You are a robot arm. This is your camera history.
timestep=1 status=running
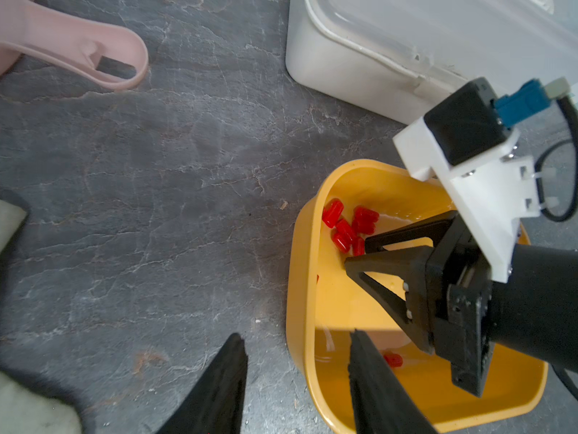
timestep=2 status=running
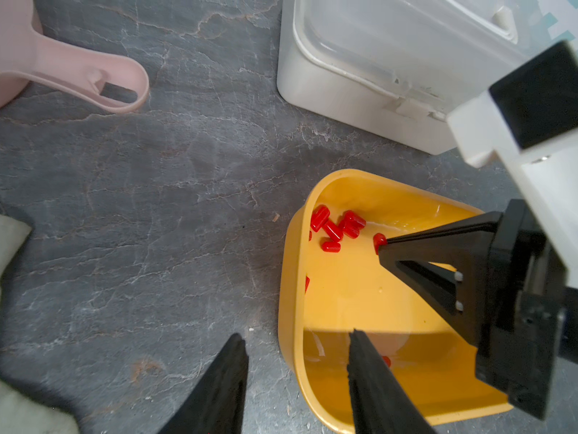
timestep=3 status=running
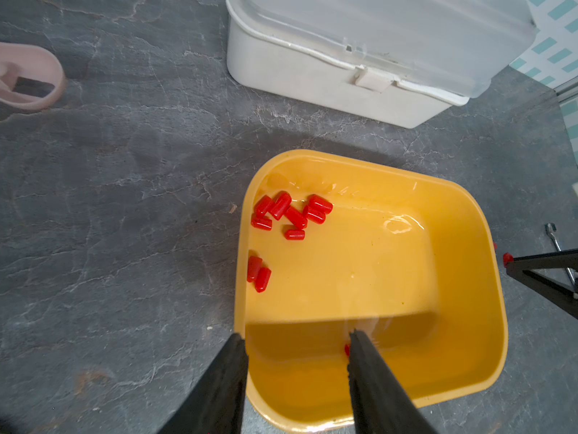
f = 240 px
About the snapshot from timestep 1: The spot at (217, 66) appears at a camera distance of 21 cm.
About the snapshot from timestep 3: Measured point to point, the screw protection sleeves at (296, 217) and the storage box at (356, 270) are 8 cm apart.
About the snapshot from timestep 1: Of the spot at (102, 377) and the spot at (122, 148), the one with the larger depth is the spot at (122, 148).
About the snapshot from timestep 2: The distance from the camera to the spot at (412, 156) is 32 cm.
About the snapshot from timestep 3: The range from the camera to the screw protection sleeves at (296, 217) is 22 cm.
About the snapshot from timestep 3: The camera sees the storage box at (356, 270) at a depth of 24 cm.
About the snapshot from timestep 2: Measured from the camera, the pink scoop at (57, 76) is 16 cm away.
